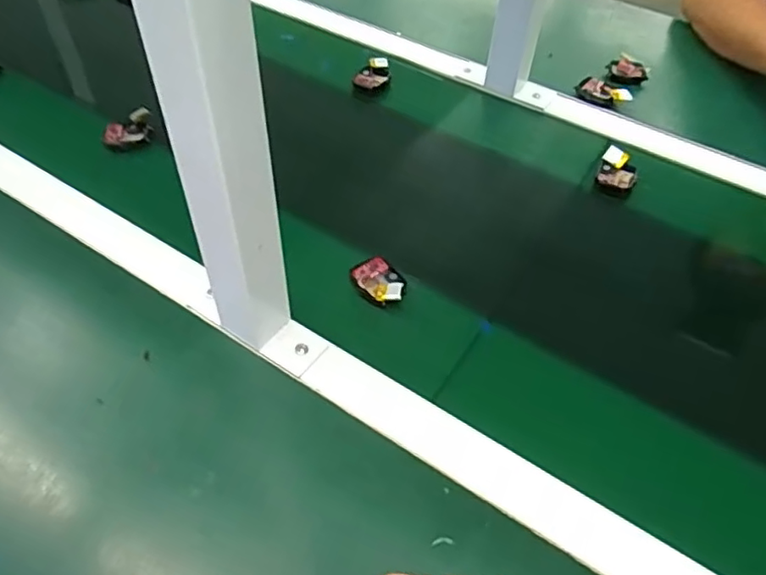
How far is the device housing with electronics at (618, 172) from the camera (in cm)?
62.3
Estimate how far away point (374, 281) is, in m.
0.509
